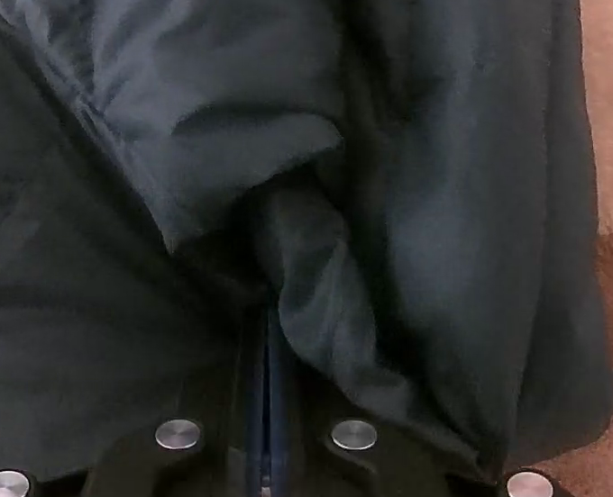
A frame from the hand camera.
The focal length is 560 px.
Prompt: What's the spatial distance between pixel [143, 162] and pixel [307, 443] (centimetres)? Roughly is fine. Number only.
Response: 5

Prompt: camera to pixel [371, 456] distance pls
Report lengths in centimetres. Roughly is fine. Number only.
Response: 7

Prompt: How far from the camera would you say pixel [50, 86] is (centimetres)? Roughly is fine. Number only.
Response: 10

